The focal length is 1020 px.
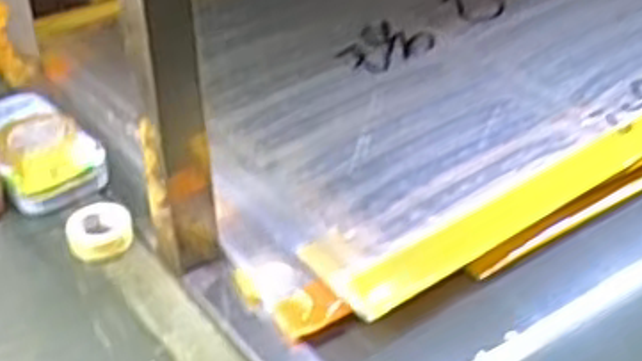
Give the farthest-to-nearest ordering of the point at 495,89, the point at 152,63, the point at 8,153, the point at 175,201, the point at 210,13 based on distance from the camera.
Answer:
the point at 210,13, the point at 495,89, the point at 8,153, the point at 175,201, the point at 152,63

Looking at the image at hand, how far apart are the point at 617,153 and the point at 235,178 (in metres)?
0.266

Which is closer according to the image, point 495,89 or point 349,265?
point 349,265

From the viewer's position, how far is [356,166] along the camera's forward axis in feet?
2.306

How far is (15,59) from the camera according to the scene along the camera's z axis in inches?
31.21

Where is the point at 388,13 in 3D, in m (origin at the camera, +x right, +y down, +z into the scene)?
(0.057, -0.141, 0.862)

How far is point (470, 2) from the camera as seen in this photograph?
874 mm

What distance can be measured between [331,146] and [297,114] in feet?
0.149

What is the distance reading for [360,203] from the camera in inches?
26.36

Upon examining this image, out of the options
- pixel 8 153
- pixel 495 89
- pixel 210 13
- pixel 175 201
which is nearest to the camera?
pixel 175 201

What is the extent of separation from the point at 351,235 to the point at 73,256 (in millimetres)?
171

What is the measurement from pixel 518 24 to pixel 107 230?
1.269ft

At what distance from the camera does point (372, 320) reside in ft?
1.945

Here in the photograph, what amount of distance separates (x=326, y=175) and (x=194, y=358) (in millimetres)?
168

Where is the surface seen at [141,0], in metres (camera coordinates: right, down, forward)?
(-0.089, -0.090, 0.526)

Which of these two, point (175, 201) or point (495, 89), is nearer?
point (175, 201)

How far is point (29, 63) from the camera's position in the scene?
31.26 inches

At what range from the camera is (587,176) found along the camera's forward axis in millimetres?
690

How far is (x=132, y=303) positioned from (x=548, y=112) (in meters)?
0.329

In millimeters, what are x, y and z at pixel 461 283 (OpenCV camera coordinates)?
(88, 65, 634)

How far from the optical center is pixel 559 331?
85.2cm

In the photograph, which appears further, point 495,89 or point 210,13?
point 210,13

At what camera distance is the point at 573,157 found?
704mm
